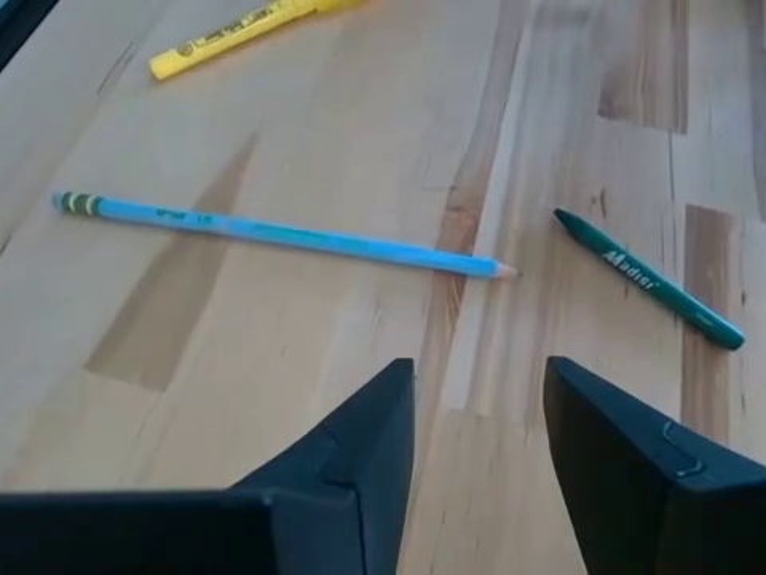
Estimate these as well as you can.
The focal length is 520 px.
Estimate the left/right move needed to align the gripper with the yellow pencil @ (252, 26). (in inches)
left 3.8 inches
How far must the jaws travel forward to reach the level of the yellow pencil @ (252, 26) in inches?
approx. 7.0 inches
What move in the gripper's own frame would carry the fingertips to the blue pencil @ (82, 205) in inches?
left 5.8 inches, then up 0.6 inches, then forward 4.1 inches
